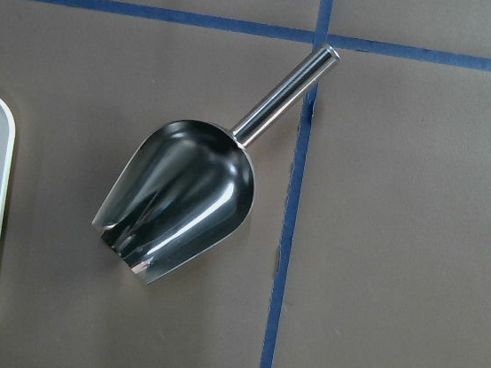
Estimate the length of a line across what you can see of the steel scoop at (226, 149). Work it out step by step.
True size: about 23.4 cm
Edge pixels: (118, 254), (331, 48)
Apparent size = sqrt((331 - 118)^2 + (254 - 48)^2) = 296 px
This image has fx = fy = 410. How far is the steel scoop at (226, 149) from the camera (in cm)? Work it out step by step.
Depth = focal length * true size / apparent size = 410 * 23.4 / 296 = 32.4 cm
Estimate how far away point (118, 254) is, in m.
0.343
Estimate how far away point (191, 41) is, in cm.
34.8
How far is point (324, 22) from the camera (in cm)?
34.5
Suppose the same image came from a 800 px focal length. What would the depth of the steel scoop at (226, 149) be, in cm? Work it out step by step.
Depth = focal length * true size / apparent size = 800 * 23.4 / 296 = 63.2 cm
